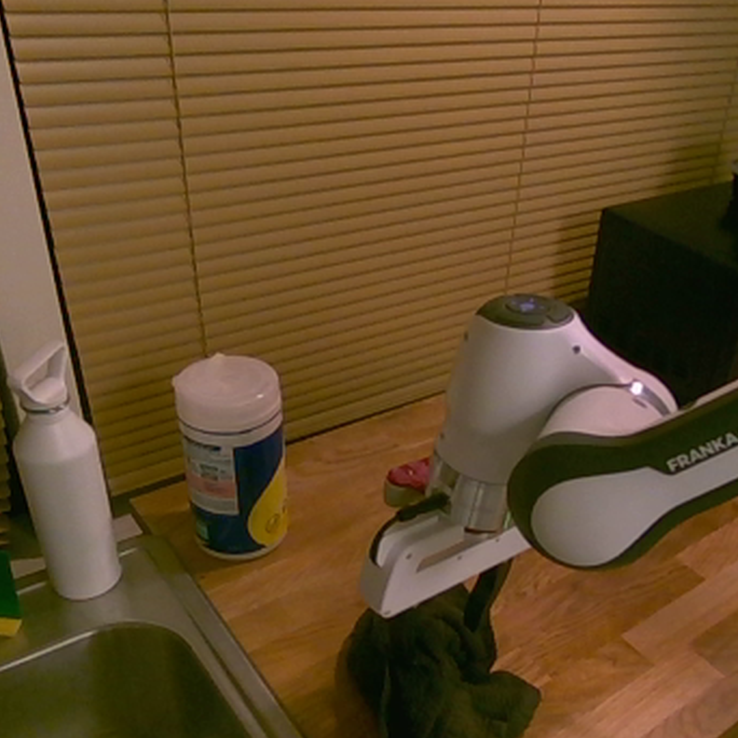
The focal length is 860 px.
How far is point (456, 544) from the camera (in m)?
0.70
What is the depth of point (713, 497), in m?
0.52
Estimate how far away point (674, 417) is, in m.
0.53
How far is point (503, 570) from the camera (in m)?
0.79
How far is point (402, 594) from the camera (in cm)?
68.1
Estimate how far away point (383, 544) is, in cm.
65.3
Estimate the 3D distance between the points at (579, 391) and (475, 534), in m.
0.15
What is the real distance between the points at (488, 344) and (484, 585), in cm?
28.2
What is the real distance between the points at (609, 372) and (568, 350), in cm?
3.5
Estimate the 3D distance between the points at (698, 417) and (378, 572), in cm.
28.7
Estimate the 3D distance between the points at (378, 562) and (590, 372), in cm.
22.0
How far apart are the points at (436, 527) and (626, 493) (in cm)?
19.3
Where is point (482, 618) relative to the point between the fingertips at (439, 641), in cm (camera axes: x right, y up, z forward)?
4.1, 2.0, 0.9
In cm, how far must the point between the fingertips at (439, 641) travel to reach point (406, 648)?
6.1
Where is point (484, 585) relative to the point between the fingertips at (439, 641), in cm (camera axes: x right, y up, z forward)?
4.2, 5.4, -0.5
